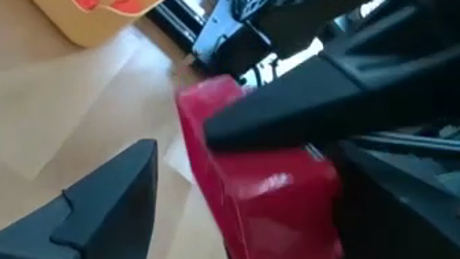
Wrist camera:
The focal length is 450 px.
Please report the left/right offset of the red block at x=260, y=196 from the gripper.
0.003 m to the right

